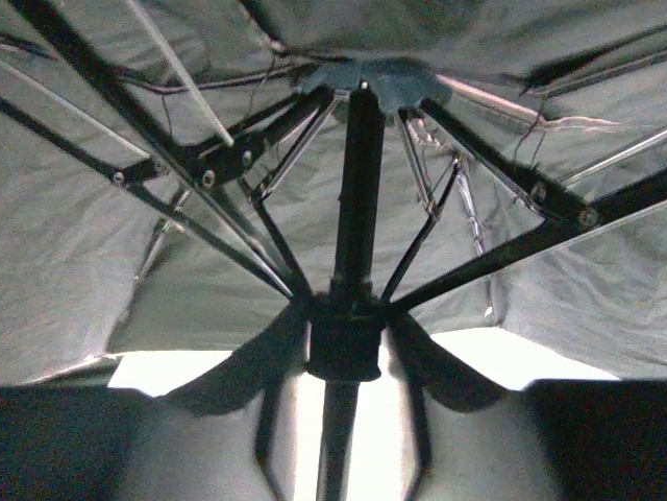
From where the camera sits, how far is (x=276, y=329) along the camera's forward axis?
0.359 ft

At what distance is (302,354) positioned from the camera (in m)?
0.11

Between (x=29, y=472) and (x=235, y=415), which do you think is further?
(x=235, y=415)

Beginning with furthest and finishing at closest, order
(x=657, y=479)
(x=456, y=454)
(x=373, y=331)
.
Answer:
(x=373, y=331)
(x=456, y=454)
(x=657, y=479)

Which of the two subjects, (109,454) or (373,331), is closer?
(109,454)

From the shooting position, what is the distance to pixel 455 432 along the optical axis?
4.7cm

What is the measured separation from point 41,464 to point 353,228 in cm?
10.0

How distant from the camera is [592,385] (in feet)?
0.11

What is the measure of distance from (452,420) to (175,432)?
0.03 m

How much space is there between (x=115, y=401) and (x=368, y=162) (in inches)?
4.00

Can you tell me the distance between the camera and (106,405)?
1.30 inches

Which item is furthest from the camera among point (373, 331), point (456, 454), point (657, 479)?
point (373, 331)

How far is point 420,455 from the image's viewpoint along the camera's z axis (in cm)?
6.9

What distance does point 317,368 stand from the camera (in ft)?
0.41

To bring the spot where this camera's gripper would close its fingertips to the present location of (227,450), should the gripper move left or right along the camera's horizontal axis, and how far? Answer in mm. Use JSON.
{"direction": "left", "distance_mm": 17}

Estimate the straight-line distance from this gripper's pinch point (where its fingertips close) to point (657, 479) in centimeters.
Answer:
12.2

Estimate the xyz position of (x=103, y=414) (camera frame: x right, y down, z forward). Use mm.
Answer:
(-16, 12, 33)

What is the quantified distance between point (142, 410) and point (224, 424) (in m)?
0.01

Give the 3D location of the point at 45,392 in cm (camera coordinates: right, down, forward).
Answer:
(-2.1, 1.0, 3.4)

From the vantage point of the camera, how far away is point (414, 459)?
0.07 m

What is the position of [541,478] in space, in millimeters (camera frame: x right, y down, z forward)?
(16, 18, 34)

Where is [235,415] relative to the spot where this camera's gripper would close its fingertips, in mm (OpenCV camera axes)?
(-16, 0, -99)

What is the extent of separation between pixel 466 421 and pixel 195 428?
0.087ft

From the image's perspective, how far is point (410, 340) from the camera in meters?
0.10

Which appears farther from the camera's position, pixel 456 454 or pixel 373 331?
pixel 373 331
